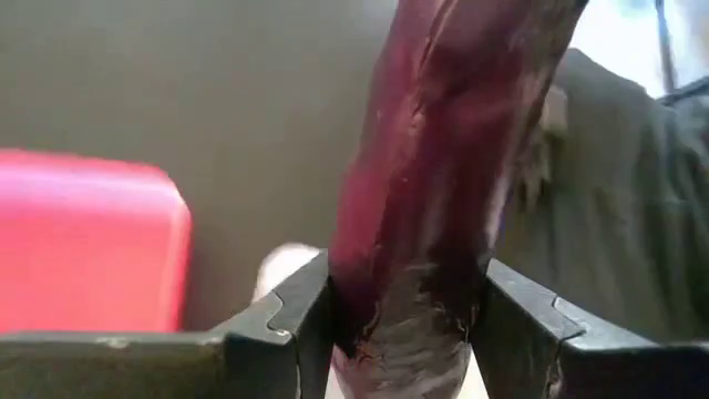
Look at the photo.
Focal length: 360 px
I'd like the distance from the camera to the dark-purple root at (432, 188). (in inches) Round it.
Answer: Close to 3 in.
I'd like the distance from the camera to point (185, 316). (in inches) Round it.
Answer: Close to 10 in.
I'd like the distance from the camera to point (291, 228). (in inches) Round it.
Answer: Close to 11 in.
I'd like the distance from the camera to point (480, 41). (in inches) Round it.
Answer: Close to 2 in.
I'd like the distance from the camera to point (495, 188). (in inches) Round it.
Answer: Close to 3 in.
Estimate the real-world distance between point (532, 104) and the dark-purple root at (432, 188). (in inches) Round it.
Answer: I'd say 1 in.
